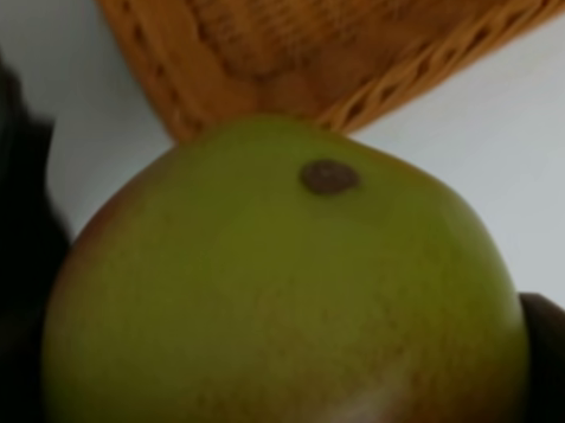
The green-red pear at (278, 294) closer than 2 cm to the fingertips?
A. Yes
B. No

B. No

